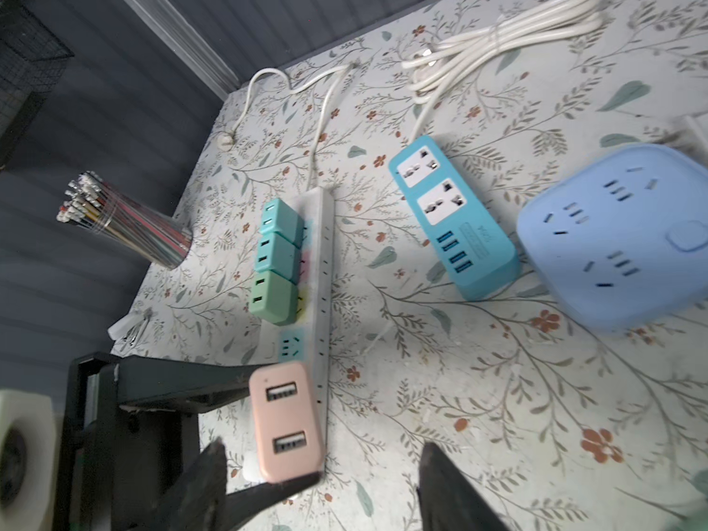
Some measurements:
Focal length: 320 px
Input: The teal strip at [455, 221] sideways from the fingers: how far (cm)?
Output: right: 11.5 centimeters
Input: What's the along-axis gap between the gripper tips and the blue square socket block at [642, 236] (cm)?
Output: 11.8 centimeters
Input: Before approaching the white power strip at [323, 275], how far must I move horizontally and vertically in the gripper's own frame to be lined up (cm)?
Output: right: 0.4 centimeters, down: 6.8 centimeters
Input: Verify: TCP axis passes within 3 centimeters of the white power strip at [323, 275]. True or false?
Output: false
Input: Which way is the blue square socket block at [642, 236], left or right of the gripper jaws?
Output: right
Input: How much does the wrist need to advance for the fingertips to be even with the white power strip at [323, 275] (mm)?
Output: 250 millimeters
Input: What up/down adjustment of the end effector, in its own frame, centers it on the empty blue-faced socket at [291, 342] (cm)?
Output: down: 11.6 centimeters
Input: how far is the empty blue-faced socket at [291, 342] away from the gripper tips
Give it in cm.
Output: 23.5 centimeters
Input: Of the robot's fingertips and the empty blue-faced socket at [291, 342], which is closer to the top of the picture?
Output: the empty blue-faced socket at [291, 342]
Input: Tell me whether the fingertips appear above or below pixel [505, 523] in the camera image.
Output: above
